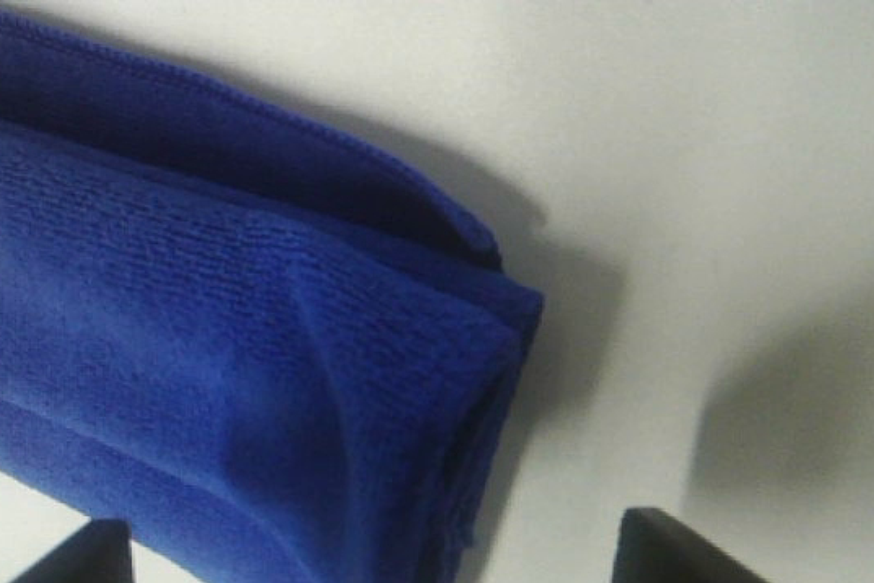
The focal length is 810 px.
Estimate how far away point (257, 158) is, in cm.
14.6
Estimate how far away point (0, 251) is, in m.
0.13
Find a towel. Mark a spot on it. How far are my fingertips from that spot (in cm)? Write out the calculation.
Where the fingertips would meet: at (367, 574), depth ≈ 12.0 cm
Towel: at (150, 292), depth ≈ 12.4 cm
Forward = object depth − fingertip depth = 12.4 − 12.0 = 0.4 cm
Right of the fingertips ≈ -3.3 cm
Down from the fingertips ≈ -4.2 cm
Distance = √(forward² + right² + down²) = √(0.4² + (-3.3)² + (-4.2)²) = 5.4 cm
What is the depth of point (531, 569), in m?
0.16
